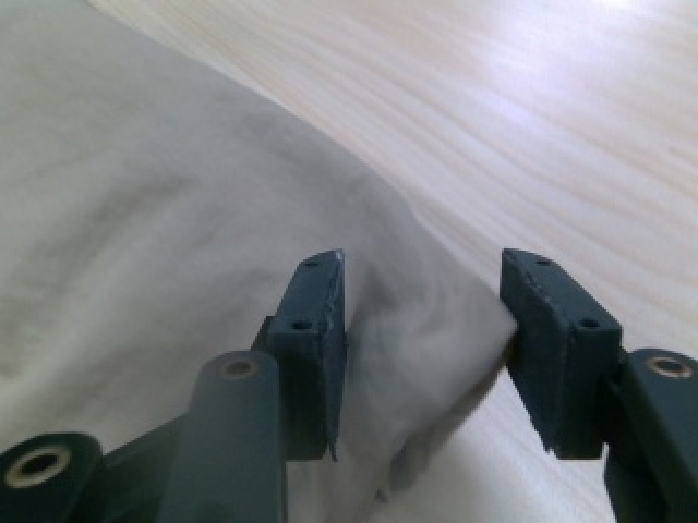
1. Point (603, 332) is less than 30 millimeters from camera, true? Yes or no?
no
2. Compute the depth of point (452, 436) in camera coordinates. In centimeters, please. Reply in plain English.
Looking through the camera, point (452, 436) is about 16.0 centimeters away.
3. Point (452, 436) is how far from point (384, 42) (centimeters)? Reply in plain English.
The actual distance between point (384, 42) and point (452, 436) is close to 23.5 centimeters.
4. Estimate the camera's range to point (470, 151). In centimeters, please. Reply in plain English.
The estimated depth of point (470, 151) from the camera is 23.0 centimeters.
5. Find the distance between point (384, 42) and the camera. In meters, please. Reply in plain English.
Along the camera's viewing axis, point (384, 42) is 0.290 meters out.
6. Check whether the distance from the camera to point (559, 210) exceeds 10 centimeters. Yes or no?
yes
